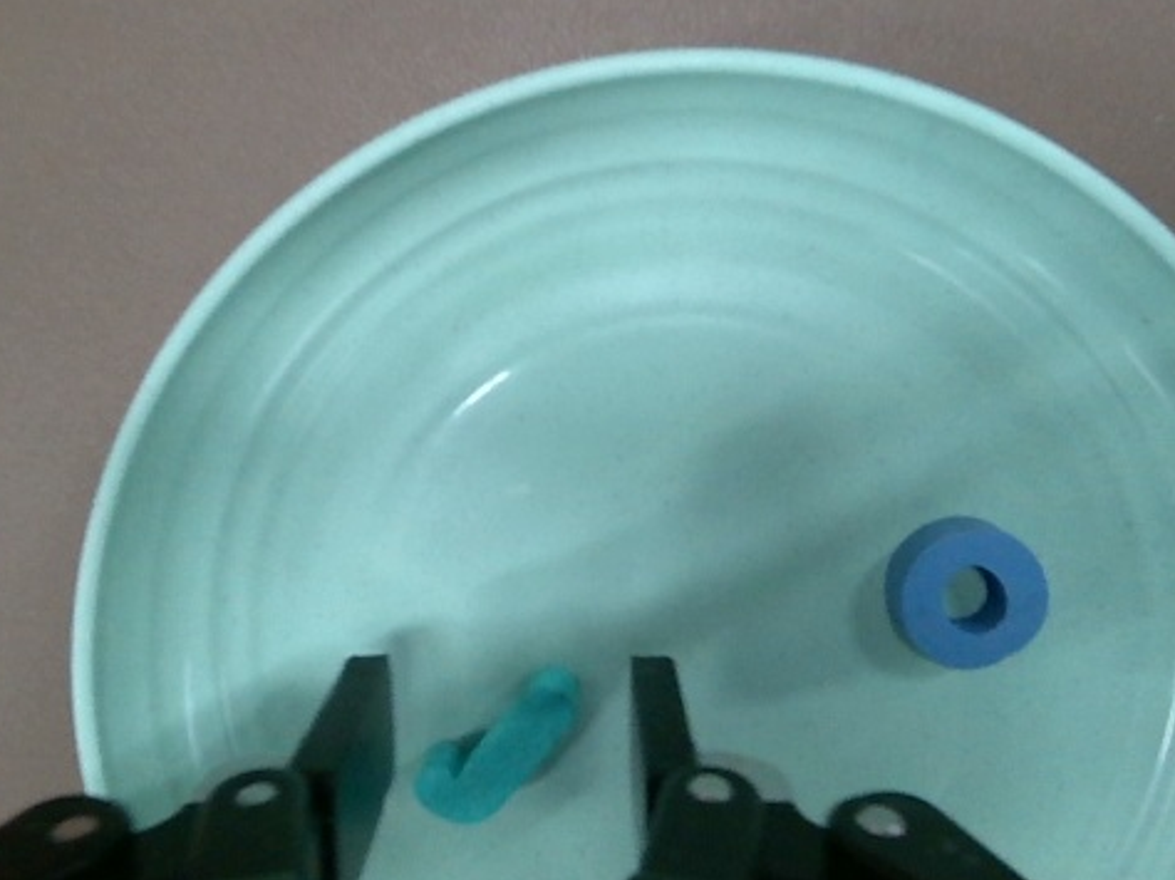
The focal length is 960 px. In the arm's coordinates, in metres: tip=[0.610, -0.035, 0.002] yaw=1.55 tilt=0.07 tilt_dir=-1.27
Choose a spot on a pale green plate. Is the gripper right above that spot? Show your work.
Pale green plate: pixel (606, 370)
Going straight down, the gripper lands at: (508, 704)
Error right in the picture: about 0.017 m
Error up in the picture: about 0.056 m
Picture right, in the arm's axes = (cos(yaw), sin(yaw)) = (cos(1.55), sin(1.55)) = (0.021, 1.000)
Picture up, in the arm's axes = (-sin(yaw), cos(yaw)) = (-1.000, 0.021)
Move = error right * picture right + error up * picture up = 0.017 * (0.021, 1.000) + 0.056 * (-1.000, 0.021) = (-0.056, 0.018) m
New position = tip + move = (0.610, -0.035) + (-0.056, 0.018) = (0.554, -0.017) m
Length of the move = sqrt((-0.056)^2 + 0.018^2) = 0.059 m
Lined up (within 0.02 m)? 0.059 >= 0.02, so no
